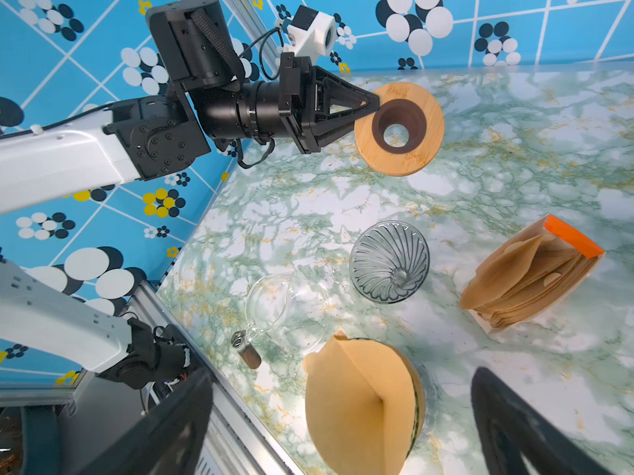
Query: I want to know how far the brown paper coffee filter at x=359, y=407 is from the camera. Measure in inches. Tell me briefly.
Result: Close to 10.0 inches.
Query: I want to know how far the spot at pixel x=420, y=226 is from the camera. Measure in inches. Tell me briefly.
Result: Close to 16.8 inches.
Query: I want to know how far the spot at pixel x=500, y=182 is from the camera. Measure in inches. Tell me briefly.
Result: Close to 15.2 inches.
